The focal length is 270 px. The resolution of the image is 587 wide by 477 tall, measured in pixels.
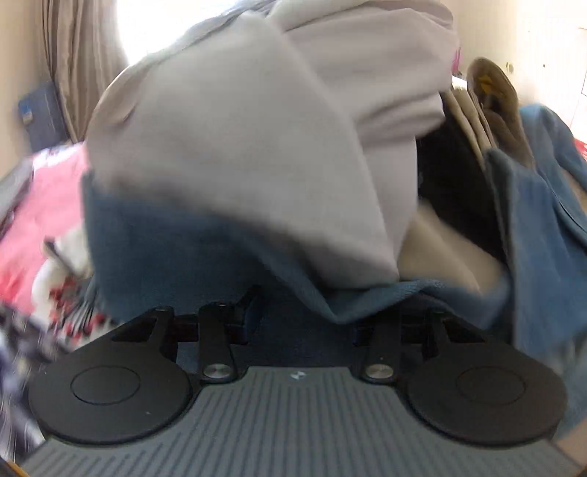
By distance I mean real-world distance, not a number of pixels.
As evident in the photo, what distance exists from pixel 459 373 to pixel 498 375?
0.012m

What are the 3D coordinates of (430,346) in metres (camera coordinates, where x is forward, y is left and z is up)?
(0.075, -0.041, -0.032)

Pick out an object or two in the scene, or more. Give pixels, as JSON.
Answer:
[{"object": "curtain", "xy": [73, 55]}]

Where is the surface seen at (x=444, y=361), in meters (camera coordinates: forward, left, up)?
(0.059, -0.038, -0.030)

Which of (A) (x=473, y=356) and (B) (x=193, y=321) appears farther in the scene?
(B) (x=193, y=321)

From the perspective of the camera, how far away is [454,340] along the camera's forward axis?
7.7 centimetres

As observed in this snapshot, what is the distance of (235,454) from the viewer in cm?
3.7

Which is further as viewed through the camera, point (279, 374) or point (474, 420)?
point (279, 374)

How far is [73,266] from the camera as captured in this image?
0.218 metres

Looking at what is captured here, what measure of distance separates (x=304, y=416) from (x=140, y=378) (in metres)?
0.040

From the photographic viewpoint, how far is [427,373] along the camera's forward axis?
5.6 centimetres

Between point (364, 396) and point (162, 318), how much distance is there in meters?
0.068

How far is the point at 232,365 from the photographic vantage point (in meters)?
0.062

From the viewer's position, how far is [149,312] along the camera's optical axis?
0.086m

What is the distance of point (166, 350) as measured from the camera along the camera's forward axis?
71mm

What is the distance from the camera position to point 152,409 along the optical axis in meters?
0.044

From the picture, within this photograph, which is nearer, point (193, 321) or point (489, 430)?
point (489, 430)

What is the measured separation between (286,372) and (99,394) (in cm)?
4.7
